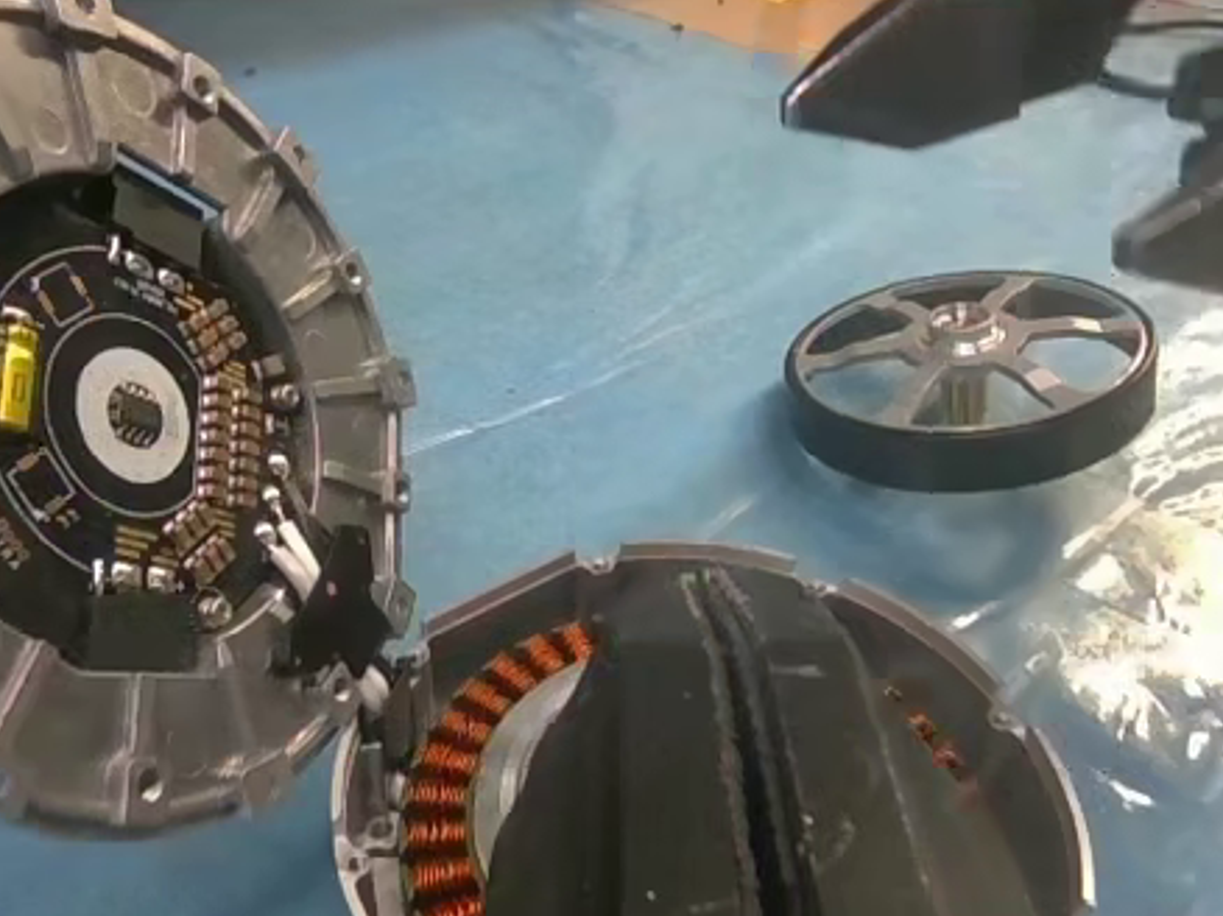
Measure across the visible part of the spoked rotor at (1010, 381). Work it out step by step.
True size ≈ 7.9 cm
Opposite edges: (786, 381), (1154, 381)
Size in the image = 1154 - 786 = 368 px
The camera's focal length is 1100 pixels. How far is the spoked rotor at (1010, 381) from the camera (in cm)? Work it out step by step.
Depth = focal length * true size / size in the image = 1100 * 7.9 / 368 = 23.6 cm
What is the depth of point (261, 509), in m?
0.141
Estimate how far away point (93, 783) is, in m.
0.108
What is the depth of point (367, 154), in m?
0.411
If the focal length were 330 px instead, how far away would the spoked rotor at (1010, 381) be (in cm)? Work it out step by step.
Depth = focal length * true size / size in the image = 330 * 7.9 / 368 = 7.1 cm
